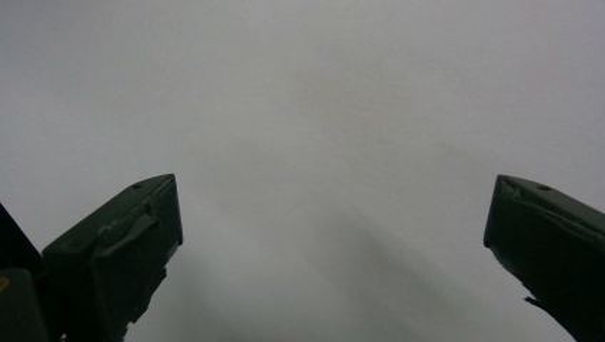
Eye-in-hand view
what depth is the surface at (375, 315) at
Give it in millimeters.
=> 136mm
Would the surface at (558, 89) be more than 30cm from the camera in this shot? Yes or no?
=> no
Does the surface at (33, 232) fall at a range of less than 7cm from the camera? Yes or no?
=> no
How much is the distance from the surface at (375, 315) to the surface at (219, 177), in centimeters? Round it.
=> 10cm
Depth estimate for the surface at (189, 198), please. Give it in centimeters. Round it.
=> 16cm
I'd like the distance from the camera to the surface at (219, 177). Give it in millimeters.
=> 161mm
